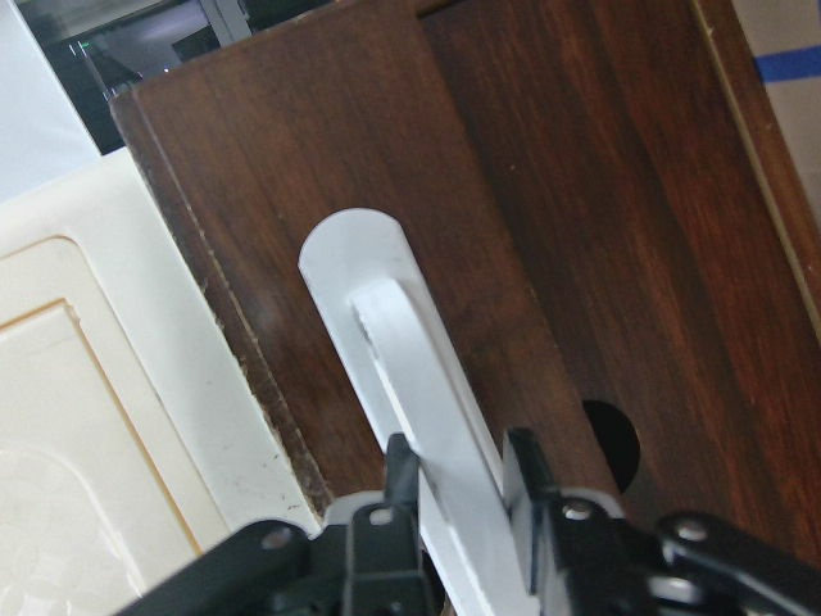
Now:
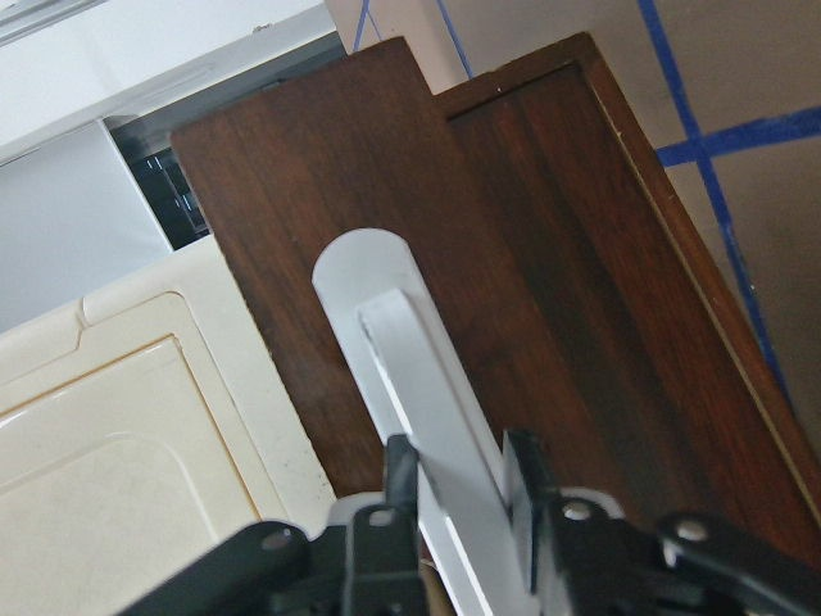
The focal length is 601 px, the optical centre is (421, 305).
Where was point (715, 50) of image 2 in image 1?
out of view
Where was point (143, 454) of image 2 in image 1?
[27, 471]
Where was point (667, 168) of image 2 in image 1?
[771, 85]
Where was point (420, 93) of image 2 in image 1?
moved
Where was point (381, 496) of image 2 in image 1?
on the gripper
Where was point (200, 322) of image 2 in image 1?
[106, 283]
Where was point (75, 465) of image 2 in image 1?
out of view
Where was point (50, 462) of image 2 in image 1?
out of view
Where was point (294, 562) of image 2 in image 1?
on the gripper
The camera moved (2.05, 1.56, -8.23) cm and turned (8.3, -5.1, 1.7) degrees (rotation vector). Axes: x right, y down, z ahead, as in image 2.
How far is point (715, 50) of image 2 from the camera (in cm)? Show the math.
In image 1: out of view, so can't triangulate
Depth ≈ 23.0 cm
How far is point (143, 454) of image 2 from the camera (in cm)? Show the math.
In image 1: (27, 471)
Lens distortion: small
With the camera's turn undone = (27, 471) rotated by (-8.3, 5.1, -1.7) degrees = (88, 569)
Parallax in y = 569 - 454 = 115 px
Pixels from centre = 569 - 305 = 264 px
Depth = (focal length · move down - pixels from centre · move ahead) / parallax = (601 · 1.56 - 264 · (-8.23)) / 115 = (937.56 - (-2172.72)) / 115 = 3110.28 / 115 = 27.0 cm
